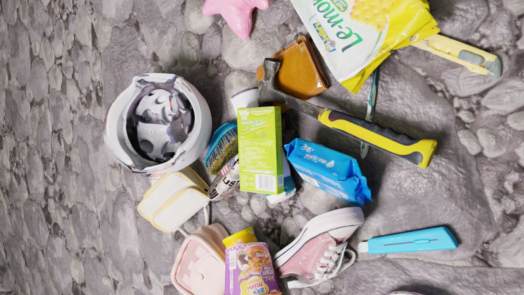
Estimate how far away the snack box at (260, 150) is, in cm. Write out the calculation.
Edges: (259, 107), (262, 193)
Physical span parallel to the image plane ≈ 15.8 cm
Span in the image = √((262 - 259)² + (193 - 107)²) = 86 px
Focal length ≈ 380 px
Distance from the camera = focal length × physical span / span in the image = 380 × 15.8 / 86 = 69.8 cm
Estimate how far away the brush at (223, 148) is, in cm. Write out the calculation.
Edges: (235, 122), (212, 175)
Physical span parallel to the image plane ≈ 12.7 cm
Span in the image = √((235 - 212)² + (175 - 122)²) = 58 px
Distance from the camera = focal length × physical span / span in the image = 380 × 12.7 / 58 = 83.2 cm
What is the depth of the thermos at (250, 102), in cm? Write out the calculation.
Edges: (243, 89), (283, 201)
Physical span parallel to the image plane ≈ 23.2 cm
Span in the image = √((283 - 243)² + (201 - 89)²) = 119 px
Distance from the camera = focal length × physical span / span in the image = 380 × 23.2 / 119 = 74.1 cm
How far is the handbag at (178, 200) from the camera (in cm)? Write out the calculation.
Edges: (141, 200), (210, 200)
Physical span parallel to the image plane ≈ 16.9 cm
Span in the image = 210 - 141 = 69 px
Distance from the camera = focal length × physical span / span in the image = 380 × 16.9 / 69 = 93.1 cm
